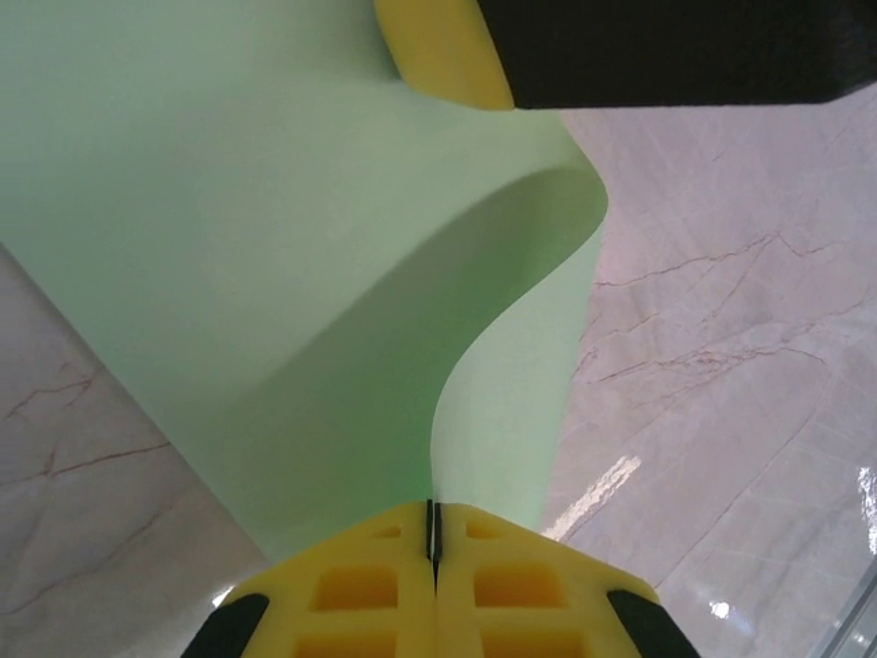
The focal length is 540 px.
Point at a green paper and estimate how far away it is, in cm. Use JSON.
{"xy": [281, 236], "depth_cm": 9.2}
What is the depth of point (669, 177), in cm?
13.9
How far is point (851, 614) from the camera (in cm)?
22.2
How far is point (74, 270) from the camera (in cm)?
7.9
